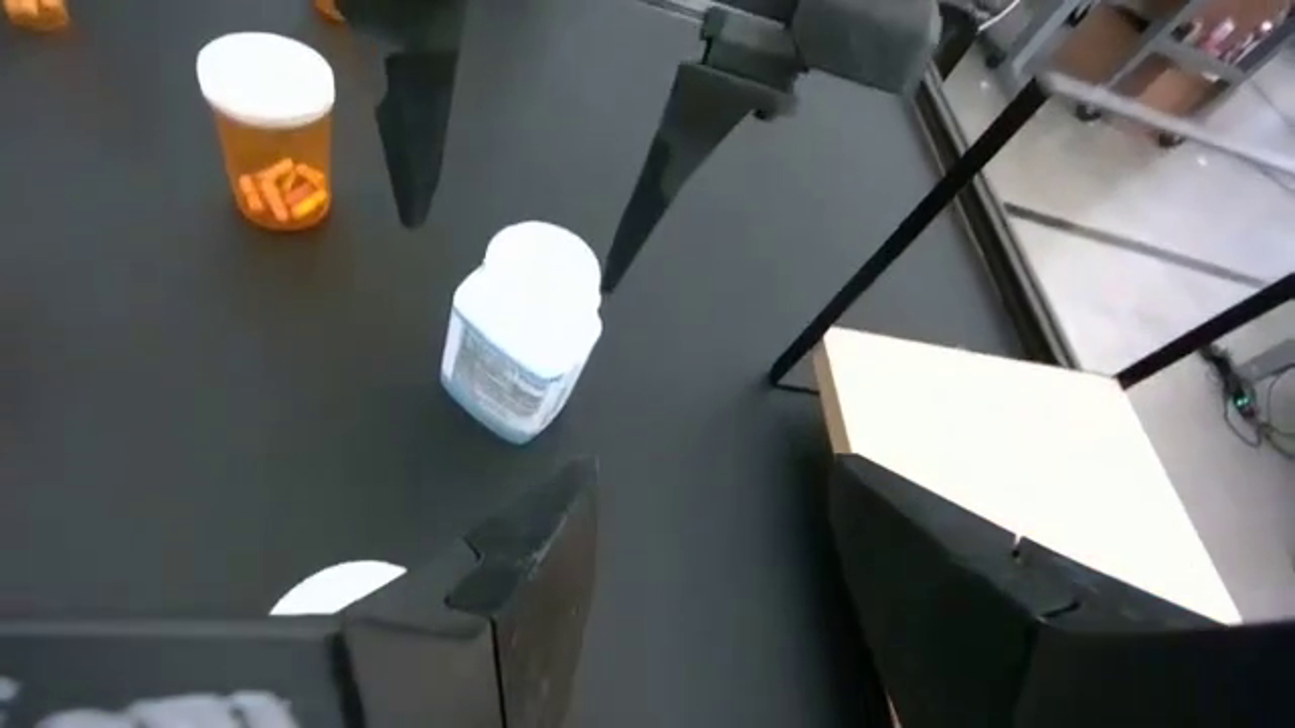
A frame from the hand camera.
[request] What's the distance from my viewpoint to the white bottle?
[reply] 0.223 meters
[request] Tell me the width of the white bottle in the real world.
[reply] 0.053 meters
